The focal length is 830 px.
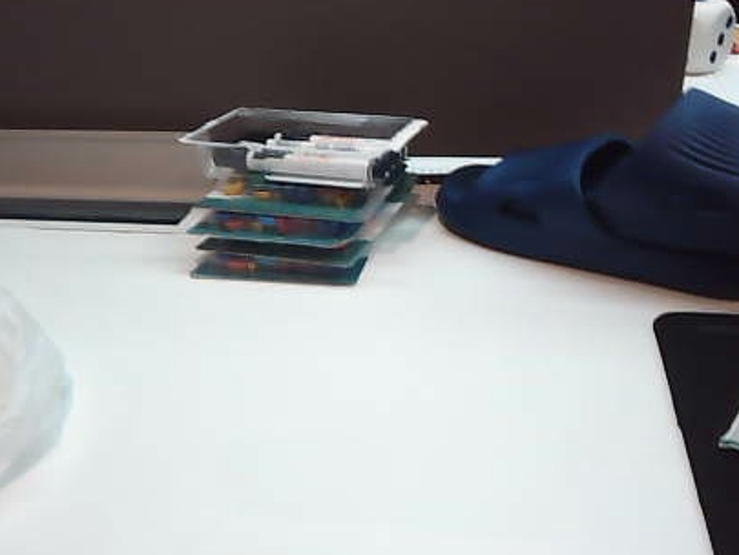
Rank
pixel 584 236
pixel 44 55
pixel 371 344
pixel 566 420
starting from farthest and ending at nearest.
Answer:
pixel 44 55
pixel 584 236
pixel 371 344
pixel 566 420

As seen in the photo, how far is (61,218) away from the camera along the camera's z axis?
75.0 centimetres

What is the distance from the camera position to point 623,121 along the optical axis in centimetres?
73.7

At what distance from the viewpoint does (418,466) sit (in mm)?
415

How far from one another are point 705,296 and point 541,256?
117 mm

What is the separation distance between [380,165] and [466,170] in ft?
0.335

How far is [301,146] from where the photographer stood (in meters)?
0.666

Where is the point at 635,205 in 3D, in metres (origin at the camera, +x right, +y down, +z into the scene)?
(0.179, -0.048, 0.565)

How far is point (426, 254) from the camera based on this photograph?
645 millimetres

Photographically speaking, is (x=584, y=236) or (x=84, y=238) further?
(x=84, y=238)

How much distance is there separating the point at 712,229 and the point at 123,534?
0.400 metres

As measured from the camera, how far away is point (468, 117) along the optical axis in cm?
75.8

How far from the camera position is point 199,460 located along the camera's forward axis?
42.7 centimetres

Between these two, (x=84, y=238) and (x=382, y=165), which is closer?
(x=382, y=165)

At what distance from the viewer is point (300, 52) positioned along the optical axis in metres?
0.755

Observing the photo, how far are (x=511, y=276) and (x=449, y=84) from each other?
22.5cm

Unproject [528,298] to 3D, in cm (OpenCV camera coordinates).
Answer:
(10.9, 1.5, 57.2)

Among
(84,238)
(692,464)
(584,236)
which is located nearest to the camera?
(692,464)

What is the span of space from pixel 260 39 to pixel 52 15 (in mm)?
199

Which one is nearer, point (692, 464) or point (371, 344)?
point (692, 464)

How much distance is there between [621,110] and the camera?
73.3 centimetres

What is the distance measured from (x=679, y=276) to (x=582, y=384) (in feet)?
0.460

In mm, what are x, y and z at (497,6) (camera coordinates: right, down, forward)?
(107, -227, 710)
